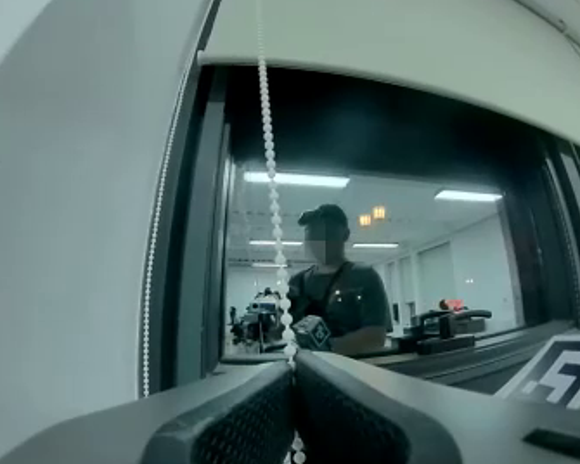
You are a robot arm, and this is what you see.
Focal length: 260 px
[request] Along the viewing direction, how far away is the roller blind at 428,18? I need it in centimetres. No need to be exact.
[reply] 46 centimetres
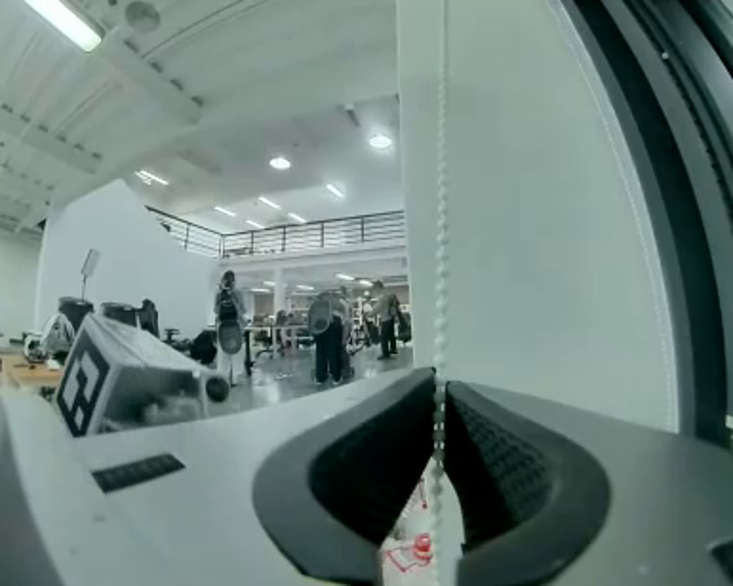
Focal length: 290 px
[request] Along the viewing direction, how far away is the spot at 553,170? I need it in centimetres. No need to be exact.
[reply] 22 centimetres
